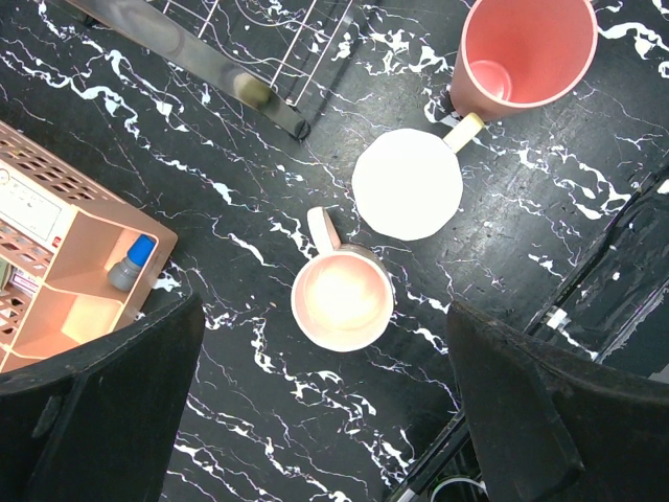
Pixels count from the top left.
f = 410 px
From where this photo was taken, how far away is the surface at (234,281)?
(a) 453 mm
(b) 2110 mm
(c) 978 mm
a
camera to the surface at (580,48) distance pls
(a) 588 mm
(b) 277 mm
b
As seen in the photo, which lies farther from the camera: the surface at (40,445) or the surface at (503,456)?
(a) the surface at (503,456)
(b) the surface at (40,445)
a
I need to know if the surface at (49,416) is closer than 30 mm to the camera.
(a) No
(b) Yes
a
